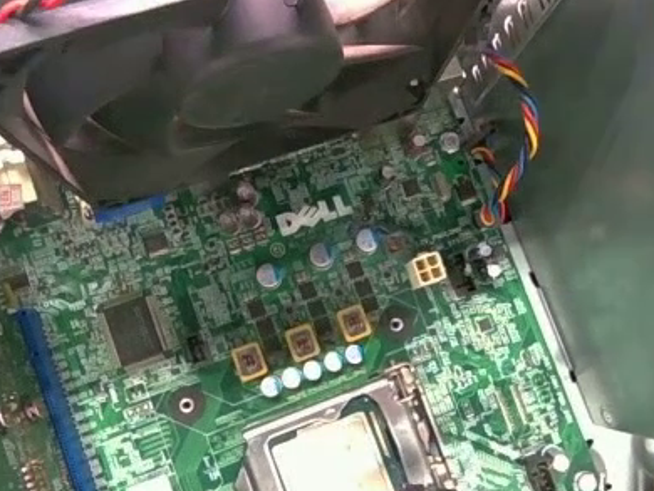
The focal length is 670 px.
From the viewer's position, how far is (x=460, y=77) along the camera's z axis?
8.80 inches

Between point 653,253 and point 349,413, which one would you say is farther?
point 349,413

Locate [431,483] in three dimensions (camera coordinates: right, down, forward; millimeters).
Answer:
(35, 80, 219)

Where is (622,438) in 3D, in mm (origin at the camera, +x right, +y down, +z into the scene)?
(112, 73, 241)

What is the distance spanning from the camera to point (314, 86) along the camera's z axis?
0.149 m

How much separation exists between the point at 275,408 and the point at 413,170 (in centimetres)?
9.7

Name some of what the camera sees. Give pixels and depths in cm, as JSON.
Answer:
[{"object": "black case fan", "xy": [215, 24], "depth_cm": 12.4}, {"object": "cpu", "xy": [332, 473], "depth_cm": 21.7}, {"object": "green motherboard", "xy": [190, 394], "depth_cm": 22.4}]

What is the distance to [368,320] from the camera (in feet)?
0.737

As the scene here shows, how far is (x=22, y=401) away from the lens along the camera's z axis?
0.192 m

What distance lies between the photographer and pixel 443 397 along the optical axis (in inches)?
9.03

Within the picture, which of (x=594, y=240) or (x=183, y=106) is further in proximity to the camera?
(x=594, y=240)

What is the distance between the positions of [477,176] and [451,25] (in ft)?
0.344

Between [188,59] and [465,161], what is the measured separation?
0.141 metres

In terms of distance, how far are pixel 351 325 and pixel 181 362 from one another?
0.057 metres

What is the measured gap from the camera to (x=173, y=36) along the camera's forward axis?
0.127m

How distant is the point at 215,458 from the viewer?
22.1 centimetres

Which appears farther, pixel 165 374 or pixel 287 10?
pixel 165 374

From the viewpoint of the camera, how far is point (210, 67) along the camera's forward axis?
12.6cm
